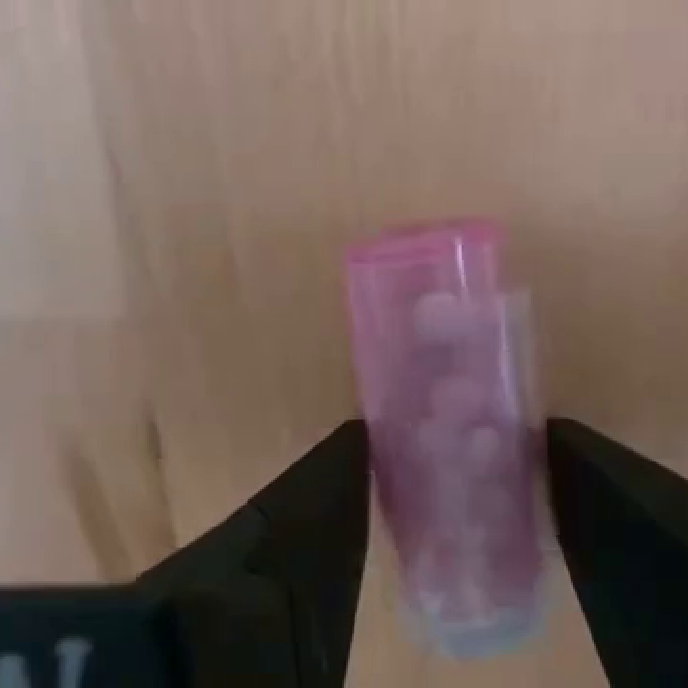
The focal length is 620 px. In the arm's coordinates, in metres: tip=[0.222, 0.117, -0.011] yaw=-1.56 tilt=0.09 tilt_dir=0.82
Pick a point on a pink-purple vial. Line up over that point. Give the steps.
Pink-purple vial: at (440, 385)
Where the gripper would land: (471, 450)
Offset right in the image ~ -0.006 m
Offset up in the image ~ 0.016 m
Image right, in the arm's axes = (cos(yaw), sin(yaw)) = (cos(-1.56), sin(-1.56)) = (0.011, -1.000)
Image up, in the arm's axes = (-sin(yaw), cos(yaw)) = (1.000, 0.011)
Move = offset right * image right + offset up * image up = -0.006 * (0.011, -1.000) + 0.016 * (1.000, 0.011) = (0.016, 0.006) m
Target = tip + move = (0.222, 0.117) + (0.016, 0.006) = (0.238, 0.123) m
Length of the move = sqrt(0.016**2 + 0.006**2) = 0.017 m
Lined up to begin with (within 0.02 m)? 0.017 < 0.02, so yes
